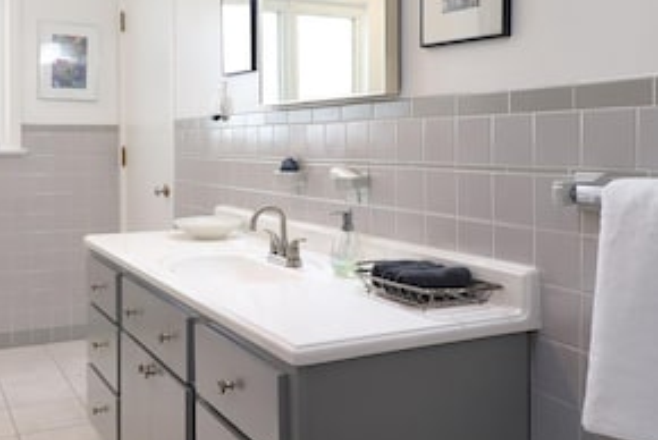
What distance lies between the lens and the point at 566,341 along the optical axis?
4.67 feet

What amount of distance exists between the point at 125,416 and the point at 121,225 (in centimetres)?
184

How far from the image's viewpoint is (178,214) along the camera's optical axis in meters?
3.01

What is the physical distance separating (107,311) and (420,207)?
1.11m

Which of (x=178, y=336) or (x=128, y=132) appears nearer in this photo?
(x=178, y=336)

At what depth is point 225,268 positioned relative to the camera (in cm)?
205

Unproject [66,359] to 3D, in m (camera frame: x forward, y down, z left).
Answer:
(3.33, 0.74, 1.39)

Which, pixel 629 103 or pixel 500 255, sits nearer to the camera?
pixel 629 103

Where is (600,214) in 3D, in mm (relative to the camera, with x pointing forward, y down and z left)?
(1302, -23, -475)

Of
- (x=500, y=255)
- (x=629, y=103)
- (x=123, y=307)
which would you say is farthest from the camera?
(x=123, y=307)

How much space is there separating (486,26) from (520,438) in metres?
0.87

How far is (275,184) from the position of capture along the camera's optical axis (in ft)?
7.47

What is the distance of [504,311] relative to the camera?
1.47 meters

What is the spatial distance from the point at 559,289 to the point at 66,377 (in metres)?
2.48

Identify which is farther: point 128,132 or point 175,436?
point 128,132

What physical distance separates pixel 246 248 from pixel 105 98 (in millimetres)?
1925

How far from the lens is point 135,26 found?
3.37 m

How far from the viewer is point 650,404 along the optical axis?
3.90ft

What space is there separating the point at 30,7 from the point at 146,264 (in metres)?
2.26

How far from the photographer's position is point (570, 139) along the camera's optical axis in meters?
1.35

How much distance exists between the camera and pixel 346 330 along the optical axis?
130 cm

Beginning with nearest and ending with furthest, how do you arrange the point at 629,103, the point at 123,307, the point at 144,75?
the point at 629,103 < the point at 123,307 < the point at 144,75

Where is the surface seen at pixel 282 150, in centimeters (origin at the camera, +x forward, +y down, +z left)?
(222, -24, 17)
